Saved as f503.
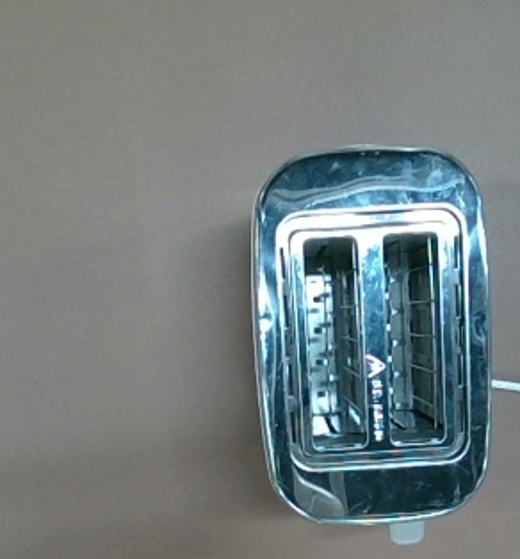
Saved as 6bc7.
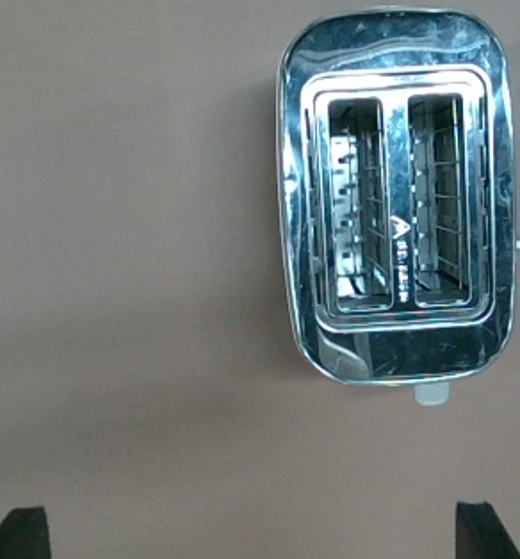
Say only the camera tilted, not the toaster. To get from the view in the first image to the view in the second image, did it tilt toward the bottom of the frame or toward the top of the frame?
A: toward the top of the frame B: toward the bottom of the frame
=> B
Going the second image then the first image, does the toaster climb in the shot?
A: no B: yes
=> A
